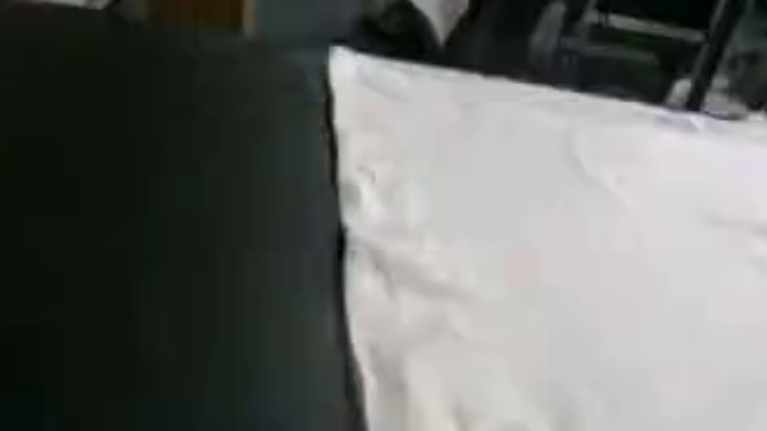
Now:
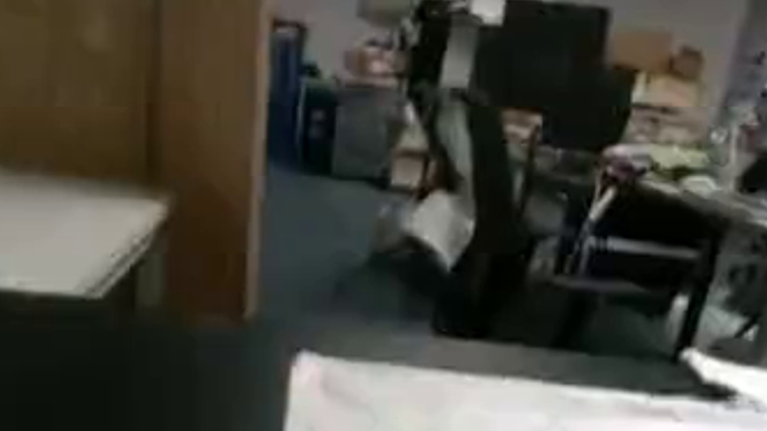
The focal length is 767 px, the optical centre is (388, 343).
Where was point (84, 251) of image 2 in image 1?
out of view
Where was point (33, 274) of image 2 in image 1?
out of view
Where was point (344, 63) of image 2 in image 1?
out of view
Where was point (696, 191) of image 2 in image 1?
out of view
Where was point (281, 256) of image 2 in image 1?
[259, 18]
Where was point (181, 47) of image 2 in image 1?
out of view
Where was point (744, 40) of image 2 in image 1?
out of view
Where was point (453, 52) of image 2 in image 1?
out of view
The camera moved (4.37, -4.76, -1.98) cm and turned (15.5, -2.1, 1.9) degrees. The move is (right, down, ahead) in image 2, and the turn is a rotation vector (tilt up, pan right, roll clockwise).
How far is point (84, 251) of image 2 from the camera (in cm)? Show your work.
Match in image 1: out of view, so can't triangulate
Estimated depth ≈ 84.4 cm
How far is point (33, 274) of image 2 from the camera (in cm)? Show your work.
Match in image 1: out of view, so can't triangulate
Estimated depth ≈ 74.5 cm
